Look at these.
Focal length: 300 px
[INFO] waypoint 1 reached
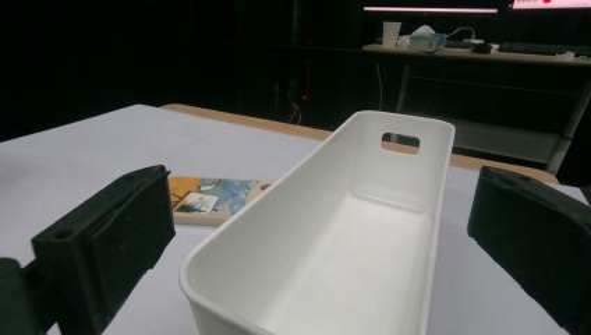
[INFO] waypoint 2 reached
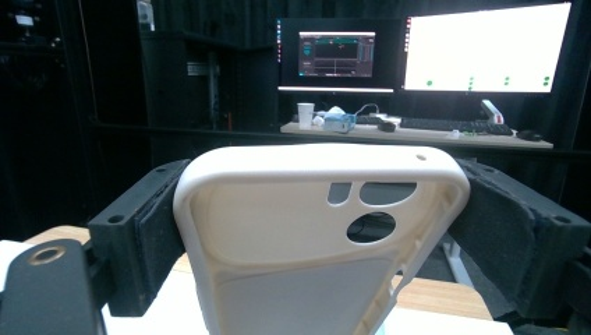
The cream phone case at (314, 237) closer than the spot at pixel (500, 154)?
yes
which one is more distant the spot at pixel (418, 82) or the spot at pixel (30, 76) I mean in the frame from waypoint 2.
the spot at pixel (418, 82)
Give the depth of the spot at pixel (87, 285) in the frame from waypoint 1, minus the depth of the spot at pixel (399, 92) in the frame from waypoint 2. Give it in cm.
-148.7 cm
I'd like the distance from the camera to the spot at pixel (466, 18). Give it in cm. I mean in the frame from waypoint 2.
129.9 cm
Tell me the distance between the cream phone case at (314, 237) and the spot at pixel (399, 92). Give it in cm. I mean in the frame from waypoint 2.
159.8 cm
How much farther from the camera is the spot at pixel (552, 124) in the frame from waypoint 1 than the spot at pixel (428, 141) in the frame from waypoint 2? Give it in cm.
44.3 cm
